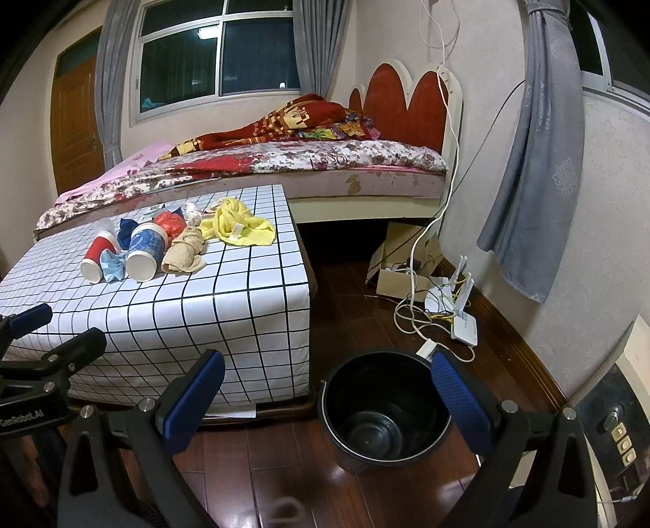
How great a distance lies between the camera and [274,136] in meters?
1.411

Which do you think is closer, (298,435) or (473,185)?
(298,435)

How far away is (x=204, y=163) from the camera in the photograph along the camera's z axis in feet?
2.355

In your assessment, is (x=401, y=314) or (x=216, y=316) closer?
(x=216, y=316)

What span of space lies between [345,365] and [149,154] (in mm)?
1847

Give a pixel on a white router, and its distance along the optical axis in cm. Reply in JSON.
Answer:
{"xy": [463, 321], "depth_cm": 79.9}

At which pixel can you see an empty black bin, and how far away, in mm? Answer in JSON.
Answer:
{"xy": [382, 410], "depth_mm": 541}

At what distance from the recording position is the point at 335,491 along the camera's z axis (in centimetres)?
40.9

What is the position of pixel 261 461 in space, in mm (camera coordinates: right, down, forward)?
(-156, 428, 460)

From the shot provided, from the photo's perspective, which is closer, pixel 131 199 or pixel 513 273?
pixel 513 273

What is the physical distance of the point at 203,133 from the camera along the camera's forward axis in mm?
1689

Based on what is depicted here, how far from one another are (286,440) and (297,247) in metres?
0.464

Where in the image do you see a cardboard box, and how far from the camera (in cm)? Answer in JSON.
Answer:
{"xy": [400, 280], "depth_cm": 91.7}

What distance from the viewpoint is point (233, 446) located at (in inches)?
18.98

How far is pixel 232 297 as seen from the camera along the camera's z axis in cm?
29.3

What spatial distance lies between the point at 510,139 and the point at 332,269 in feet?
3.050

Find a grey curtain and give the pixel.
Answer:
(536, 163)

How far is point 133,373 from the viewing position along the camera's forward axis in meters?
0.308

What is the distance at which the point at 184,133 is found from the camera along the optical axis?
1.631 m

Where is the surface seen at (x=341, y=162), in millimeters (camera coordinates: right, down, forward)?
(48, -410, 806)

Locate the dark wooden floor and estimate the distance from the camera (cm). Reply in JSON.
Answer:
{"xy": [284, 467], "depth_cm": 45.4}

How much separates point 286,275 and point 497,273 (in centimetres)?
84.3
